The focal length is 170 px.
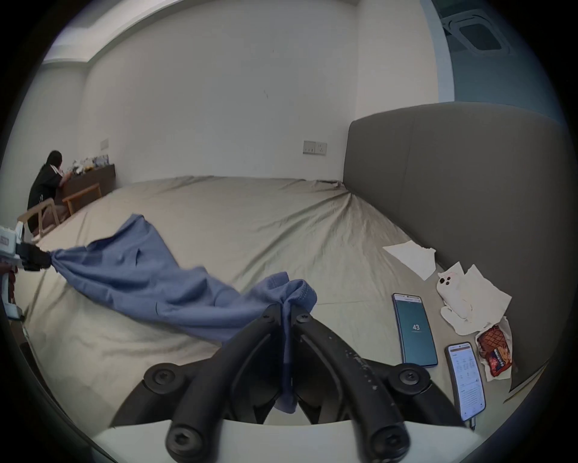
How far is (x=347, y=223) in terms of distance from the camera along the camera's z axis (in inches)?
23.20

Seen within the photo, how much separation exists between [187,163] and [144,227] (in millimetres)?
982

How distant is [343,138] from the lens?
1.136 m

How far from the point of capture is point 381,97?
2.239ft

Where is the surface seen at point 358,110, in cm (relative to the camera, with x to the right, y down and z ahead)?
(51.0, -88.9, 98.2)

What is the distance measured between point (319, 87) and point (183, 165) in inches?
48.25

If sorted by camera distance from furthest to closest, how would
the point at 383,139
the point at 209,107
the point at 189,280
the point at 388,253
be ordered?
the point at 209,107 > the point at 383,139 > the point at 388,253 > the point at 189,280

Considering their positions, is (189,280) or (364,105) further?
(364,105)

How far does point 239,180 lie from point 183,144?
0.604 metres

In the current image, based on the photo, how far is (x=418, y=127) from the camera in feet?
1.342

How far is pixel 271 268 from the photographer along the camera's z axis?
1.179 ft

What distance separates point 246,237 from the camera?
0.463 meters

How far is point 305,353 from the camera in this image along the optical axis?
0.068m

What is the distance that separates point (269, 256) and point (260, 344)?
330 millimetres

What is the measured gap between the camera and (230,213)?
60.4 centimetres

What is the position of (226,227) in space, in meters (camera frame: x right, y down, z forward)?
(-0.195, -0.015, 0.511)

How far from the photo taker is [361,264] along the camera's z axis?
0.386 metres

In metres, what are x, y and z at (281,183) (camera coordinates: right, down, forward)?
(-0.052, -0.318, 1.090)

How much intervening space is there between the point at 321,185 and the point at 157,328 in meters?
1.146

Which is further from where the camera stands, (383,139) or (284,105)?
(284,105)

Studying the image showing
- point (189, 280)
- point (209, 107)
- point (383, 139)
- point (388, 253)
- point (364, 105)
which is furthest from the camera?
point (209, 107)

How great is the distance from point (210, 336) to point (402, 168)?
75.7 cm

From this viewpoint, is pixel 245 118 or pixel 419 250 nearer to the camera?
pixel 419 250
